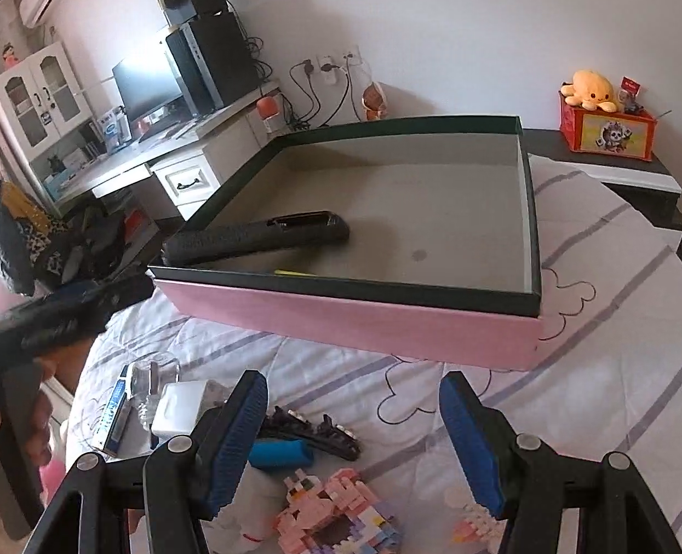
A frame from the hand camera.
- If you measured from the camera, how much farther would the point at <488, 133> be than the point at <315, 363>?
- It's 8.2cm deeper.
- How far is the point at <316, 319> from where the picture was taken?
- 19.8cm or so.
- how far the point at <127, 146> from the point at <62, 269>
- About 75.3cm.
